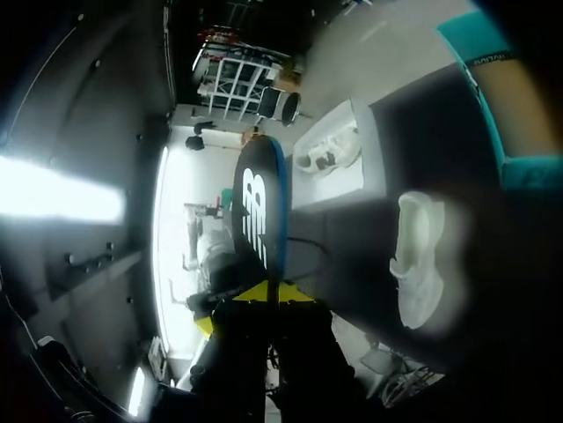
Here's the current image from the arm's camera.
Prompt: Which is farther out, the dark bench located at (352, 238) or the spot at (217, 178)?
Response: spot at (217, 178)

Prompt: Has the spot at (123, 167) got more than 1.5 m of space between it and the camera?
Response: Yes.

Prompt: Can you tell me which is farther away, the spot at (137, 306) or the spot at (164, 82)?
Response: spot at (137, 306)

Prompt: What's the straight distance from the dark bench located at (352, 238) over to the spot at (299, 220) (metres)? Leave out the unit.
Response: 0.36

